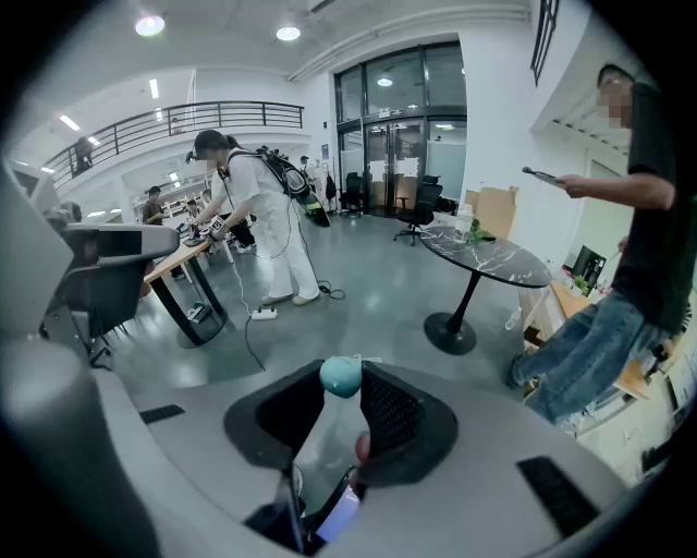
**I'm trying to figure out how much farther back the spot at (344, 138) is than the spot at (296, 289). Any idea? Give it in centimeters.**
About 196cm.

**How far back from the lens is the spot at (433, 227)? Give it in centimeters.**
About 103cm.

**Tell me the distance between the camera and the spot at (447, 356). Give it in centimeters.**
About 99cm.

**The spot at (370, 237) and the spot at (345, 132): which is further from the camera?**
The spot at (345, 132).

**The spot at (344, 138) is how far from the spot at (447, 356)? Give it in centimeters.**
About 510cm.

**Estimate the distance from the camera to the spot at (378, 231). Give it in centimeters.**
About 314cm.

